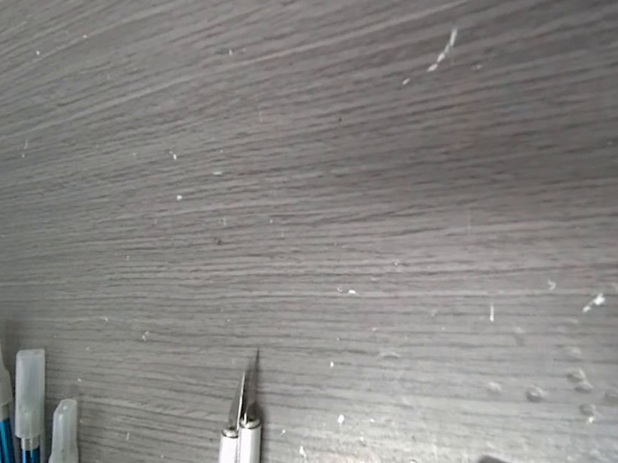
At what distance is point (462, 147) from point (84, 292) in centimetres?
18.8

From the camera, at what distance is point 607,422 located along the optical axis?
0.122 meters

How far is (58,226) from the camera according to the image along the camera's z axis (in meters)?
0.248

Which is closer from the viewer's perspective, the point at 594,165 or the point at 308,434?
the point at 594,165

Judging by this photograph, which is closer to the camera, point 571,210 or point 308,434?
point 571,210

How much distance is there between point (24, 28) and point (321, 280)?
0.182m

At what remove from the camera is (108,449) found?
252 mm

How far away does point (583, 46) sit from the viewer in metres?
0.115

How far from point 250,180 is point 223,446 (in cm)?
9.5

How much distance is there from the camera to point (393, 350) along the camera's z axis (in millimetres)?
155

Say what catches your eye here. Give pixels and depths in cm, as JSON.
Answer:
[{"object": "dark wood-grain table", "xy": [516, 129], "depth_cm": 12.6}]

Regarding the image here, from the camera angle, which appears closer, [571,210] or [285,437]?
[571,210]

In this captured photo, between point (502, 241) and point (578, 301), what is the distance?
0.024 meters

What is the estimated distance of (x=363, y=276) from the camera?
0.158 m

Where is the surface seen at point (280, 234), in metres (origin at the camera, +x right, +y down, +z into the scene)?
(-0.009, 0.001, 0.174)

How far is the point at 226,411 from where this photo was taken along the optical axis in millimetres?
201

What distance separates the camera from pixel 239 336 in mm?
192

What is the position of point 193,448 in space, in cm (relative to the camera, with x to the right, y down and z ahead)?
(-4.7, 8.5, 21.6)
